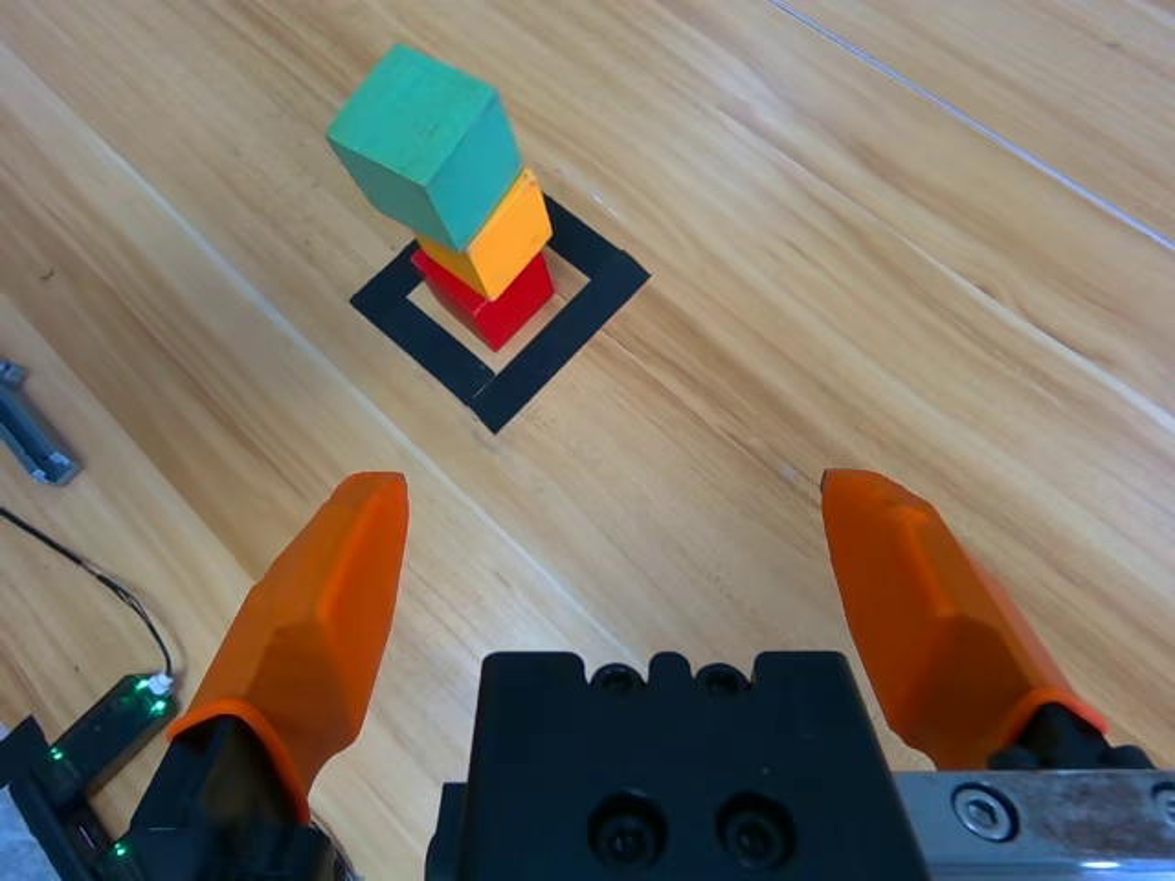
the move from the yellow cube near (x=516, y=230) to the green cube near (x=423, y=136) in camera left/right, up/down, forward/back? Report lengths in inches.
Left: 0.9 inches, up: 0.5 inches, back: 2.0 inches
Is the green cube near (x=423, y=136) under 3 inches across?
Yes
